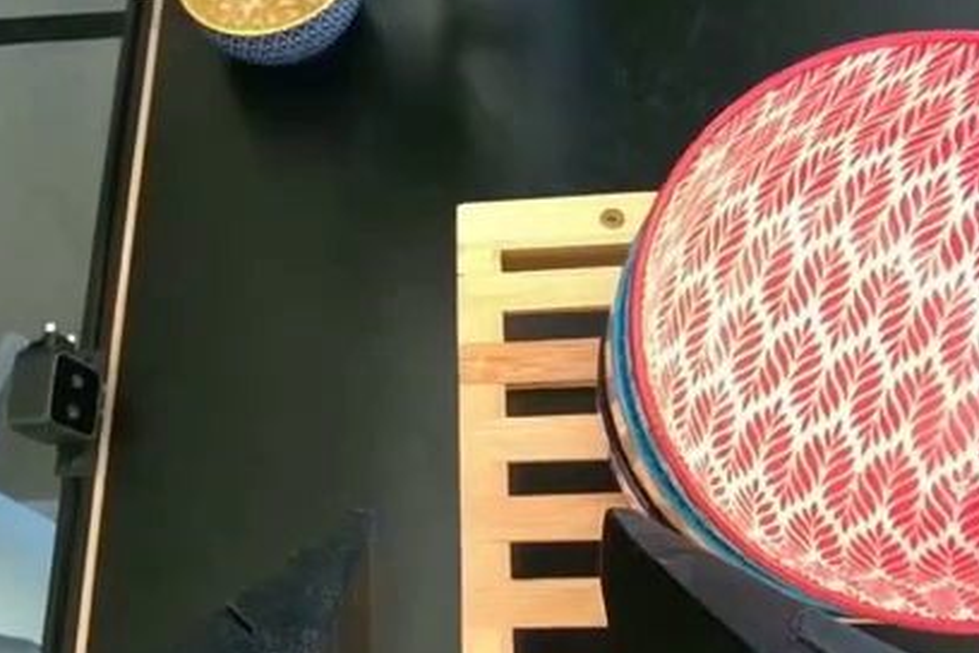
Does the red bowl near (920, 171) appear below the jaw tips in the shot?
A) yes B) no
B
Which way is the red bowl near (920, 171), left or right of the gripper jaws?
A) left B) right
B
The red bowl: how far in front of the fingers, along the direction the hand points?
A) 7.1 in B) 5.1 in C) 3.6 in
C
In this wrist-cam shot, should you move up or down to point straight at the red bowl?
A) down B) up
B
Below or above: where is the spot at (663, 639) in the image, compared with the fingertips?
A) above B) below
B
